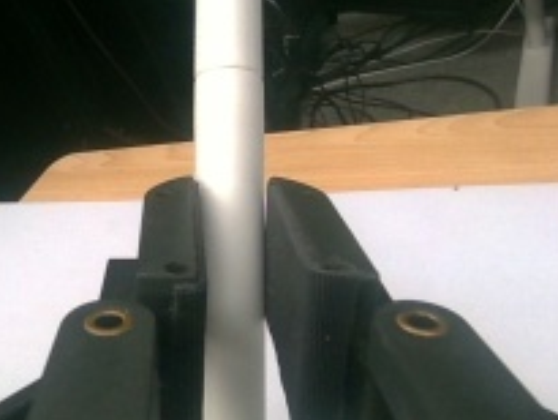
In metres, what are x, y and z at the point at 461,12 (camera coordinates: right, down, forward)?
(0.488, -0.543, 1.718)

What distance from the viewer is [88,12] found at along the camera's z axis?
1247 millimetres

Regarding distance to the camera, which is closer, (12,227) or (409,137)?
(409,137)

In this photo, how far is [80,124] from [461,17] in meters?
1.123

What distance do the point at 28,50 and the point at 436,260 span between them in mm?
1106

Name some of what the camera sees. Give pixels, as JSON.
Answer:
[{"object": "white pen", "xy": [227, 110]}]

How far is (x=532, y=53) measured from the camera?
1.634 meters

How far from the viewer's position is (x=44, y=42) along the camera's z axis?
3.802 feet

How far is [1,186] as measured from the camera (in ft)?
3.553

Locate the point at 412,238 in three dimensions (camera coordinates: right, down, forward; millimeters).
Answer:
(66, 14, 322)

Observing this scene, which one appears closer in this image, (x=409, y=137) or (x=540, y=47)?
(x=409, y=137)

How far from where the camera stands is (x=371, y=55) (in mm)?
1950

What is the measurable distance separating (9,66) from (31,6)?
0.131 meters

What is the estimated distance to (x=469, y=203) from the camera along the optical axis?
1.081 feet

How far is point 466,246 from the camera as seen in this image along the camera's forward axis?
308 millimetres

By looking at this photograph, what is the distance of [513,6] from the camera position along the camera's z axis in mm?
1706

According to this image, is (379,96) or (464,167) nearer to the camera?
(464,167)

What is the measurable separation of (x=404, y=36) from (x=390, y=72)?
200mm
